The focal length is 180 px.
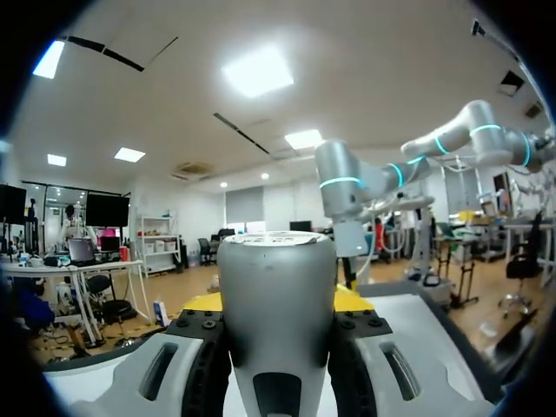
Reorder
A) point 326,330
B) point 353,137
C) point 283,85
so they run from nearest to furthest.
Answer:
point 326,330
point 283,85
point 353,137

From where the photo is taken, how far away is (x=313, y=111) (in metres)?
2.372

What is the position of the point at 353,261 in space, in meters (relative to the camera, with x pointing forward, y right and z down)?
(0.434, 0.179, 0.117)

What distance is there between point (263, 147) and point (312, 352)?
3675 mm

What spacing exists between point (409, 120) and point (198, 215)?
19.189ft

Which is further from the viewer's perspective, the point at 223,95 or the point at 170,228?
the point at 170,228

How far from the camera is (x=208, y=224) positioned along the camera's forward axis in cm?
554.6

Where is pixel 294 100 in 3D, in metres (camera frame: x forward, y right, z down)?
(2.103, 0.152, -1.527)

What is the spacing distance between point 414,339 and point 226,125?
3057mm

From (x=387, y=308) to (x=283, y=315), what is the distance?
504 mm

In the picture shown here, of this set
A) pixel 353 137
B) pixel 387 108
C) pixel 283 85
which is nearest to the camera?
pixel 283 85

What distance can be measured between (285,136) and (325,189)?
9.729 feet

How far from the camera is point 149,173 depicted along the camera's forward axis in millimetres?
3739

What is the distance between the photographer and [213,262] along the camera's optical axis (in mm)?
5381

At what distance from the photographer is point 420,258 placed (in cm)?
165.6

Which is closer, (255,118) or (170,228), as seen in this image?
(255,118)

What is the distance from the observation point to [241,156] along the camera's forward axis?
378.3 centimetres

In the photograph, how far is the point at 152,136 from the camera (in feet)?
7.629

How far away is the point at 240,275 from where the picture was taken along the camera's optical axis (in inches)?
2.53

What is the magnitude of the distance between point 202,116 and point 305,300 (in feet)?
9.256

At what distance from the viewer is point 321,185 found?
431 mm

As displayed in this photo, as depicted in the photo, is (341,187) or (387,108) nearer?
(341,187)

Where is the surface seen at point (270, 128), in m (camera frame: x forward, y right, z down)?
(2.783, -0.197, -1.429)
